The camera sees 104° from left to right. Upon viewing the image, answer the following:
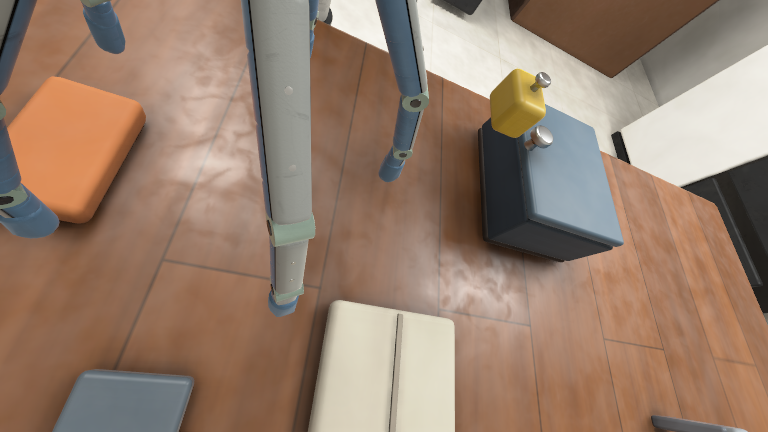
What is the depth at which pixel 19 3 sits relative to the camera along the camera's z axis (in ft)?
0.231

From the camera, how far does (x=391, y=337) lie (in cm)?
29.5

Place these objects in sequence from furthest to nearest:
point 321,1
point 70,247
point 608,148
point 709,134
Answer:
1. point 608,148
2. point 709,134
3. point 321,1
4. point 70,247

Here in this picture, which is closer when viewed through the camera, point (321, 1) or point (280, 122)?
point (280, 122)

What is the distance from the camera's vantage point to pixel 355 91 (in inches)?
16.76

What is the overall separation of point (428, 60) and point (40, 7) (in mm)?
1921

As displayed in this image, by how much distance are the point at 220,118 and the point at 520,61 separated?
268.2 cm

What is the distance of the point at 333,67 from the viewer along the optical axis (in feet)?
1.397

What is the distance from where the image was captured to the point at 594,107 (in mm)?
2630

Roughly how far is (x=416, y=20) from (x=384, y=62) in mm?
396

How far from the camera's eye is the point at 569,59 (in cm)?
279.1

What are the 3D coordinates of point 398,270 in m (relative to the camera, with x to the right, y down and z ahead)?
(0.017, 0.063, 0.349)

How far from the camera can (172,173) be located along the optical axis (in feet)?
0.957

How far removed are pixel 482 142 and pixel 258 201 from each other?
34.5 centimetres

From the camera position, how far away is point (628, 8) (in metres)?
2.433

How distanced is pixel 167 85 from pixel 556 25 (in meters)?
3.225

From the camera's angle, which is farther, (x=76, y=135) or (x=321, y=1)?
(x=321, y=1)

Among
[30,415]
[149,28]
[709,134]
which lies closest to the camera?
[30,415]

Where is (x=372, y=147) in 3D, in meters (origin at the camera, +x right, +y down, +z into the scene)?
(-0.015, -0.091, 0.401)

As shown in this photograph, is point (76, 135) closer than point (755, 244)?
Yes

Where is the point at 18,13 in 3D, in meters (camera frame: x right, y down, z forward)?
(-0.087, -0.048, 0.072)

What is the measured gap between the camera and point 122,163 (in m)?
0.278

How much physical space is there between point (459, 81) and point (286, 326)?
205.4cm
